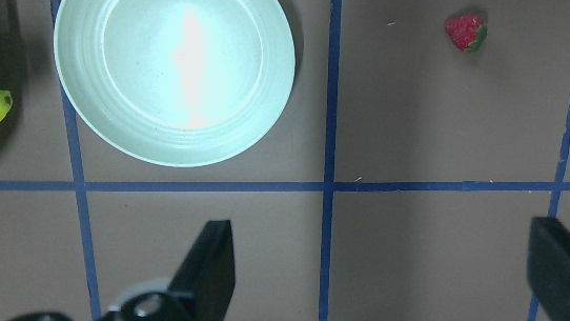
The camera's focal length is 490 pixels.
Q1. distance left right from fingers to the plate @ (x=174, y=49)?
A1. Left: 16.7 cm.

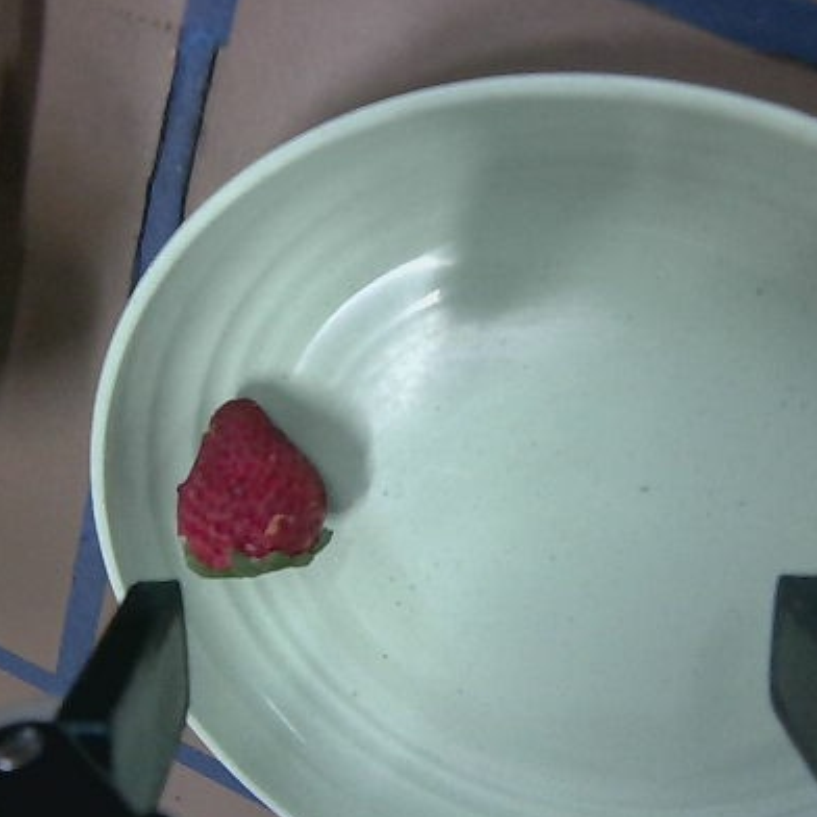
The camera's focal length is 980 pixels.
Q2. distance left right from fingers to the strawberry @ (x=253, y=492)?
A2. Left: 4.2 cm.

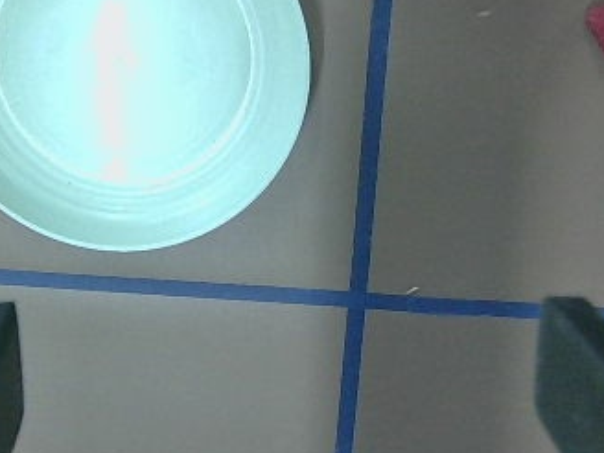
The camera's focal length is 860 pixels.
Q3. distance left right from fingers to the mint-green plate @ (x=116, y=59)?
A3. Left: 6.9 cm.

